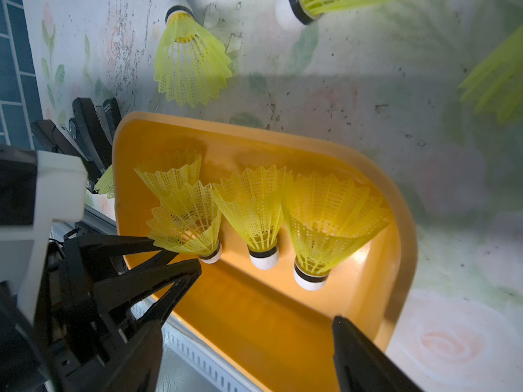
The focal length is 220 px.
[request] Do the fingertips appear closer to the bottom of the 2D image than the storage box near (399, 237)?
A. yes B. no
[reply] A
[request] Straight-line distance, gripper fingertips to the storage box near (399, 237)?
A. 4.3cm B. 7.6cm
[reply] B
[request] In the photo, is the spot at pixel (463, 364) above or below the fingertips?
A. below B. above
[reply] A
